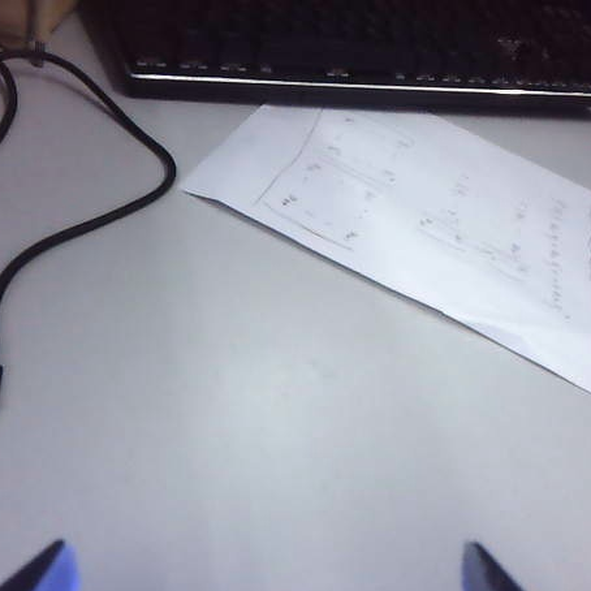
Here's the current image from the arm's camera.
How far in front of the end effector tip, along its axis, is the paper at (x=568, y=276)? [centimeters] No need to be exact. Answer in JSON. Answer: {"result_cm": 25}
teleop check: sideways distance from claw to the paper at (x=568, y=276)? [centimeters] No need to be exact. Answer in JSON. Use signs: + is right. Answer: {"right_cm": 15}
